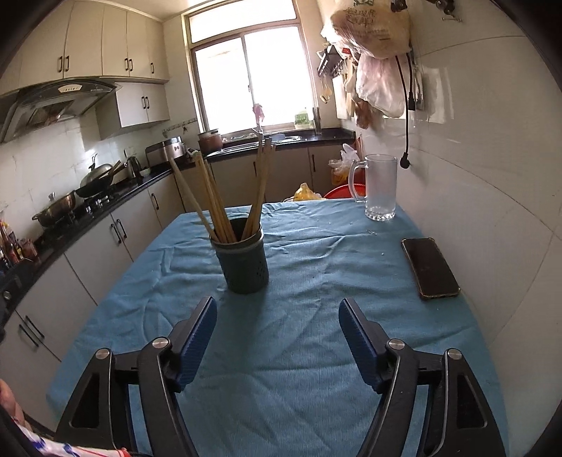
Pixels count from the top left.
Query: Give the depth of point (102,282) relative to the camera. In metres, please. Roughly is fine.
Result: 0.85 m, roughly.
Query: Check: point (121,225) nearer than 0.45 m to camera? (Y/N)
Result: N
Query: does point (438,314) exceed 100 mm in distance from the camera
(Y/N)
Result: Y
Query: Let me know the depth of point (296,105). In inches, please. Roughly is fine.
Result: It's roughly 69 in from the lens.
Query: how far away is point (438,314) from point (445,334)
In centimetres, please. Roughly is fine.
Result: Just about 4 cm.
